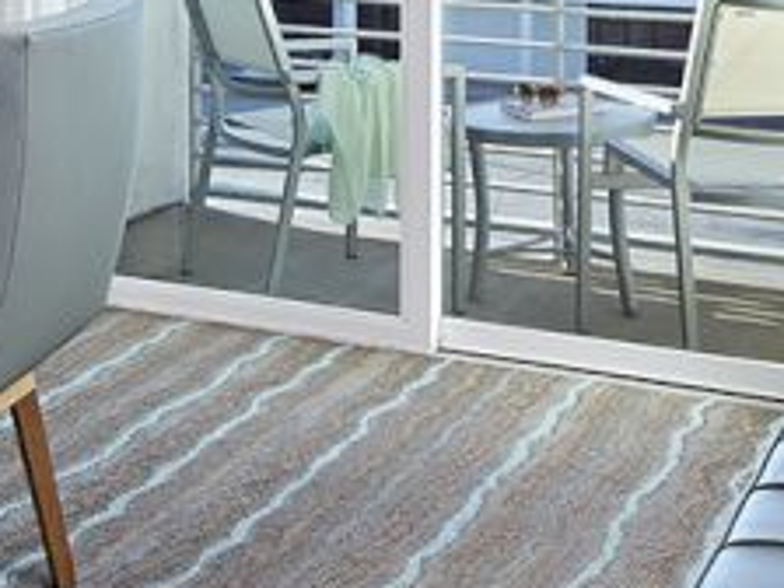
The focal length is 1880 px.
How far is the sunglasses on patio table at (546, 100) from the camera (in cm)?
421.5
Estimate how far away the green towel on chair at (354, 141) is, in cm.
438.7
